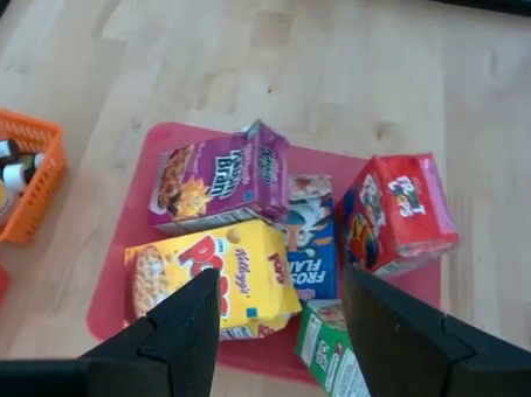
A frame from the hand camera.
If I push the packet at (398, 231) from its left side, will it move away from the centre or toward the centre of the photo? Away from the centre
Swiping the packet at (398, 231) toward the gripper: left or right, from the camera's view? Left
